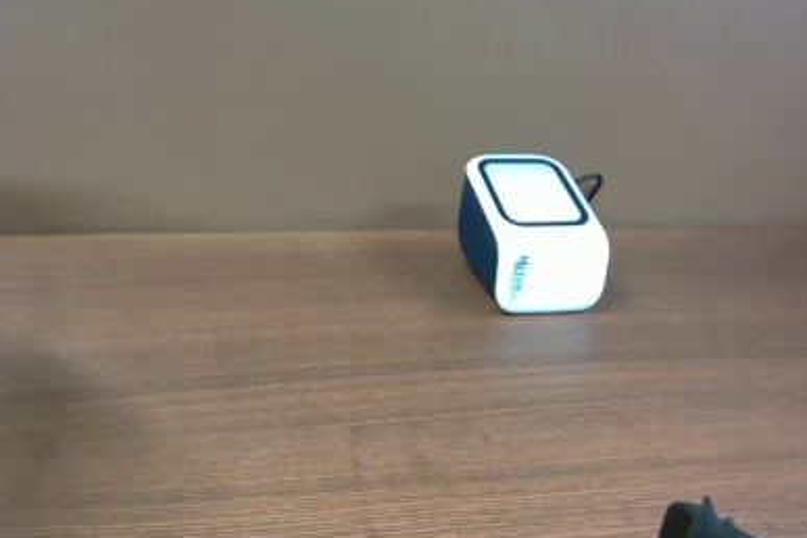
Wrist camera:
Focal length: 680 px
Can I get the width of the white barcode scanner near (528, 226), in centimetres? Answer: The white barcode scanner near (528, 226): about 11.3 cm.
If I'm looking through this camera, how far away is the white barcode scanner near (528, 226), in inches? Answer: It's 19.8 in away.
